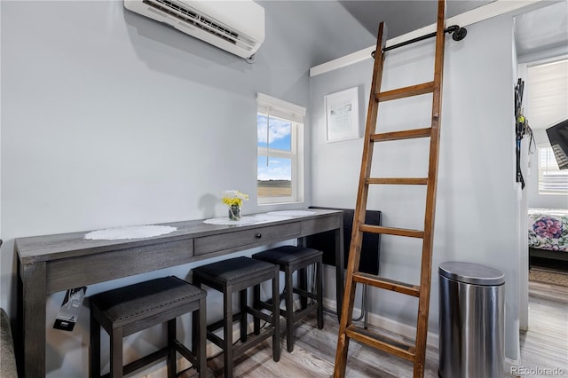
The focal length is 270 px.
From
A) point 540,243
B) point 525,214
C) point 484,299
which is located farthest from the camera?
point 540,243

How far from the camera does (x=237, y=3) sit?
5.52ft

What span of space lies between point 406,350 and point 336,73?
225cm

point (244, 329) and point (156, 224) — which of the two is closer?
point (156, 224)

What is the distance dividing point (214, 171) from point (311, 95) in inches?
55.2

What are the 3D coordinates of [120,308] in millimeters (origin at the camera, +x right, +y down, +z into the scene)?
(-721, 526, 1171)

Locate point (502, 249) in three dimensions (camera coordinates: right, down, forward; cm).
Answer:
(139, 39, 169)

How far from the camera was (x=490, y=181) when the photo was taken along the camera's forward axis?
5.70 ft

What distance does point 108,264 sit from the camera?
40.2 inches

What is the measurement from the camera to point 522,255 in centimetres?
205

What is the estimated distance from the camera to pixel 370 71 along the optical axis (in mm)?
2291

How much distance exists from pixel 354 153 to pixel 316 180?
0.48 metres

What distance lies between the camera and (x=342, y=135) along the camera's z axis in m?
2.47

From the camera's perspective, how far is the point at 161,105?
1617 mm

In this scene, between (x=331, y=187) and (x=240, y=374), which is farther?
(x=331, y=187)

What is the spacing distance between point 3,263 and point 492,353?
2455 mm

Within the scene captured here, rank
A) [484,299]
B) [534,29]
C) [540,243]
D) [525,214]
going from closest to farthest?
[484,299] < [534,29] < [525,214] < [540,243]

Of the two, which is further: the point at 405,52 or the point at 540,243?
the point at 540,243

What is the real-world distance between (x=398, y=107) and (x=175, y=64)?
65.9 inches

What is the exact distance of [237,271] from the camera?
5.33 feet

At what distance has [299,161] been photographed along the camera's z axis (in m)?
2.67

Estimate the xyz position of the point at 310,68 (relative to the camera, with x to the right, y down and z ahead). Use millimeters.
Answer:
(265, -1219, 2695)

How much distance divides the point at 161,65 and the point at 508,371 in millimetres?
2878
